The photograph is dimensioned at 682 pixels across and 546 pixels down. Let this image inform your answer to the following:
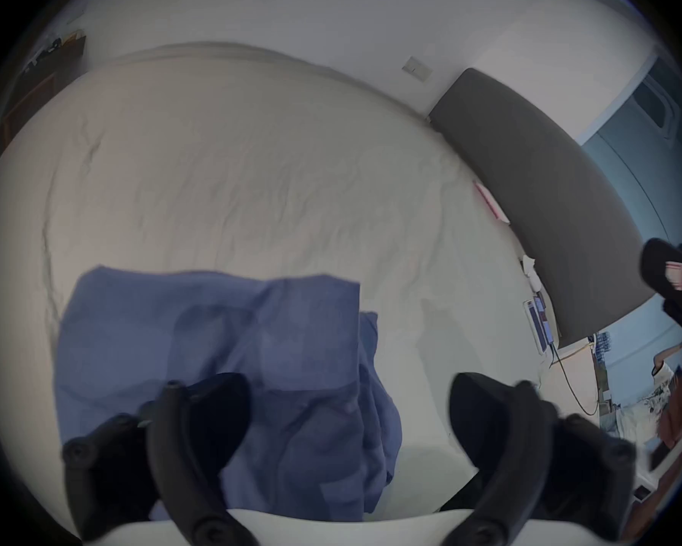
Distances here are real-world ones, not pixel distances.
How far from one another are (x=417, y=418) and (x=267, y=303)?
18.0 cm

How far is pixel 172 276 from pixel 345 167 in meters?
0.28

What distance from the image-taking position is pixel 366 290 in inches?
8.71

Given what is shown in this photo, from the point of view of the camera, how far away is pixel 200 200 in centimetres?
18.1

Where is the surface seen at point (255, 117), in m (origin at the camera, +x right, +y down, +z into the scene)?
(-0.148, -0.263, 0.288)

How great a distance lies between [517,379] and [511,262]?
37.1 centimetres

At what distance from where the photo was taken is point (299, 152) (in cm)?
28.4

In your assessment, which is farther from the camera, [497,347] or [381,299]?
[497,347]

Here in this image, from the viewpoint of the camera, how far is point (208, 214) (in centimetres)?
17.9

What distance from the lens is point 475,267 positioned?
37.1 centimetres

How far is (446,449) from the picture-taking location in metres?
0.17

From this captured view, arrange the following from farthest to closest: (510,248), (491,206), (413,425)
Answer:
1. (491,206)
2. (510,248)
3. (413,425)

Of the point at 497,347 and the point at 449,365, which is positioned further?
the point at 497,347

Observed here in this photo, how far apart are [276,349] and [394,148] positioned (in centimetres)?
52.1

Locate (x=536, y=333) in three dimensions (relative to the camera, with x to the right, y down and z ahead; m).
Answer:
(0.529, 0.164, 0.409)

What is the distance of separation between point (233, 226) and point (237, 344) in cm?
11.4

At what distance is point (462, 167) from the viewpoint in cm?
77.9

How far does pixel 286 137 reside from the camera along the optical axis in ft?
0.96

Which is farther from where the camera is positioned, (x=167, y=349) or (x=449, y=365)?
(x=449, y=365)

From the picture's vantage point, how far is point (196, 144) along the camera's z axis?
20.8 cm

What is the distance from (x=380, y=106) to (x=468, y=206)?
0.55 meters

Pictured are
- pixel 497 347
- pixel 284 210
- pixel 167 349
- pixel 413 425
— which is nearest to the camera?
pixel 167 349

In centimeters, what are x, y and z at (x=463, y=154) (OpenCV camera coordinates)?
(64.1, -63.7, 91.6)
